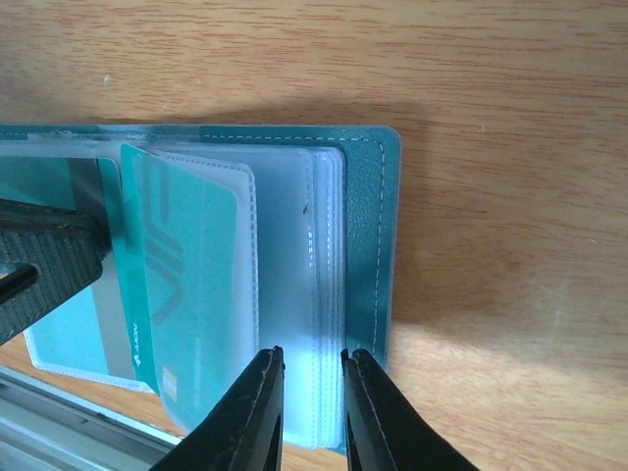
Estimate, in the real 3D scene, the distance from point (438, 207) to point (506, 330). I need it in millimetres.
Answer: About 40 millimetres apart.
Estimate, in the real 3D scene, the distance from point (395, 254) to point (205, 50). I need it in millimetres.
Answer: About 81 millimetres apart.
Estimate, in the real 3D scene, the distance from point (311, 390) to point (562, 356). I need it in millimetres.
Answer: About 71 millimetres apart.
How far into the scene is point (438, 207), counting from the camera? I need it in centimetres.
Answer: About 10.4 centimetres.
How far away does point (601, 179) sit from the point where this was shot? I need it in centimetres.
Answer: It's roughly 9.0 centimetres from the lens.
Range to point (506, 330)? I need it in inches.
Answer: I'd estimate 4.2 inches.
